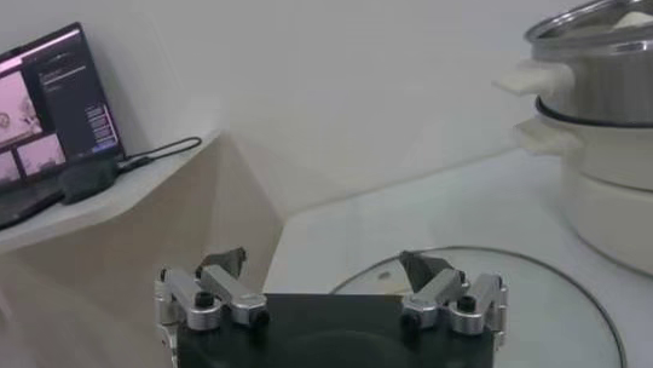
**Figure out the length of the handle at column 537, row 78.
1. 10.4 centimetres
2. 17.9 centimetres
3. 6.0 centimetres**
3.

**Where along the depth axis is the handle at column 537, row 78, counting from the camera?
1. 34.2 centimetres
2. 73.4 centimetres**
1.

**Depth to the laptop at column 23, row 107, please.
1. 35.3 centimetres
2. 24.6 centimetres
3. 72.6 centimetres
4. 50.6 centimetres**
3.

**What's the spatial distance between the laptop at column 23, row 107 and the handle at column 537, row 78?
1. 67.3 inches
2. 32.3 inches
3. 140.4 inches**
2.

